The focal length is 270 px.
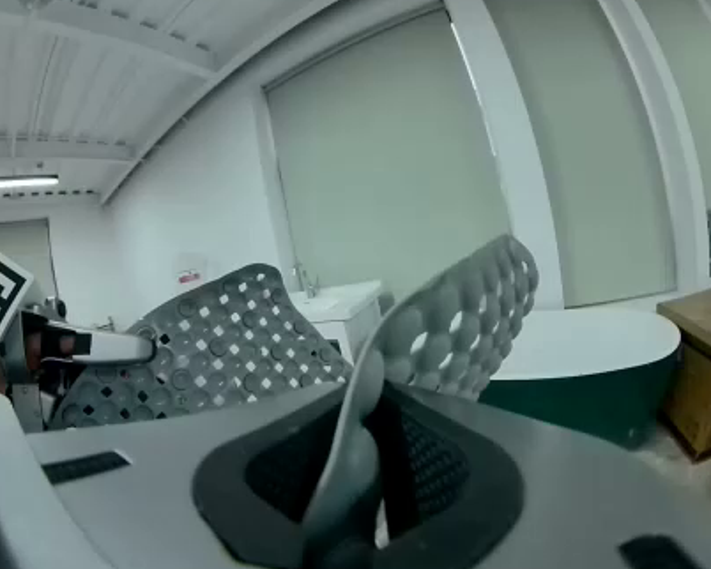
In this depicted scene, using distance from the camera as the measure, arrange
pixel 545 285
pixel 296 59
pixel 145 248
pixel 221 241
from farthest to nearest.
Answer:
pixel 145 248
pixel 221 241
pixel 296 59
pixel 545 285

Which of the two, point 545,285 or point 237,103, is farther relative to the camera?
point 237,103

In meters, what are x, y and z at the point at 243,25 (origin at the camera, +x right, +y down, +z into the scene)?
(-0.880, -1.868, 1.366)

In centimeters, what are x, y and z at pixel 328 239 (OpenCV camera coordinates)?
(-19.8, -31.9, 187.8)

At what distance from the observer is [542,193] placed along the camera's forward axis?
112.8cm

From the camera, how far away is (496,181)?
1.309 meters

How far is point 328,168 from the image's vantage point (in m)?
1.754

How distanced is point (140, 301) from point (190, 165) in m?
2.203

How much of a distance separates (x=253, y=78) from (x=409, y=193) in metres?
1.588

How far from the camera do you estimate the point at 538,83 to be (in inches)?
41.12

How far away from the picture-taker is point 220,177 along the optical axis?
2.051 meters

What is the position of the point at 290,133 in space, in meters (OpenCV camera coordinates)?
(-0.512, -1.143, 1.826)

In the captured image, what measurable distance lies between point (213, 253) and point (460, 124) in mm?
2228

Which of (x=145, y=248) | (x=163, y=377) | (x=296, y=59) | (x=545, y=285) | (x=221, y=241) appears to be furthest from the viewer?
(x=145, y=248)

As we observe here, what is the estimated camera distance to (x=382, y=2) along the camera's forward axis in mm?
1156

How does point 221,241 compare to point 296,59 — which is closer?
point 296,59

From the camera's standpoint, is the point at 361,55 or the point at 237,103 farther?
the point at 237,103

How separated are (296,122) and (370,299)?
1.440 m

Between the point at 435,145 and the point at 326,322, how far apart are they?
118.5 centimetres

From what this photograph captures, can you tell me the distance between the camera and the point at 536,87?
1.057 m

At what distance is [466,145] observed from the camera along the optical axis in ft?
4.362

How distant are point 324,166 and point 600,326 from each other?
187.0cm

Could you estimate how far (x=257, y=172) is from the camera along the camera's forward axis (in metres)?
1.857
